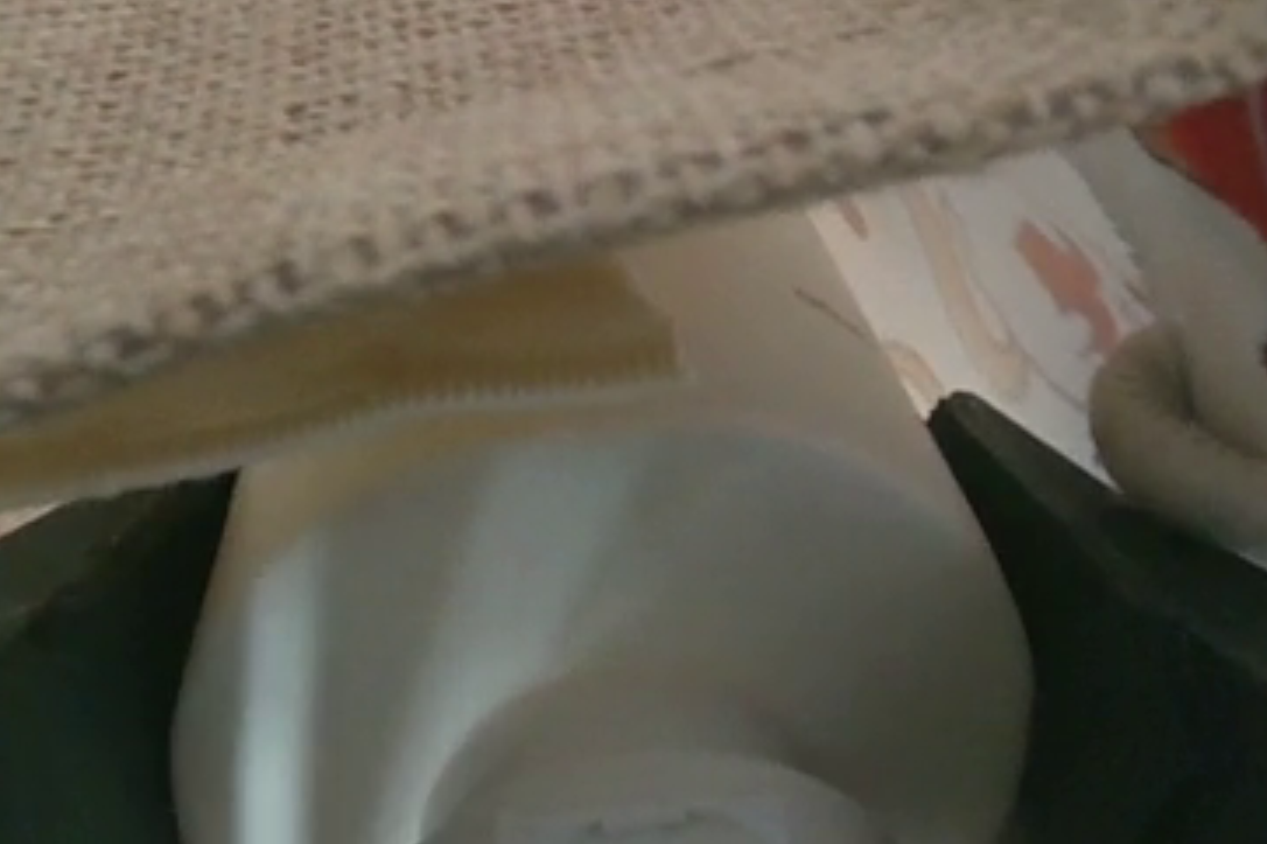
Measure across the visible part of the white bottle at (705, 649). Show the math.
Physical size ≈ 5.9 cm
Edge pixels: (194, 649), (1023, 649)
Size in pixels = 1023 - 194 = 829 px
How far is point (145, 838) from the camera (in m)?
0.09
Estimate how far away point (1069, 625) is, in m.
0.09
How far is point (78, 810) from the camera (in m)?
0.08
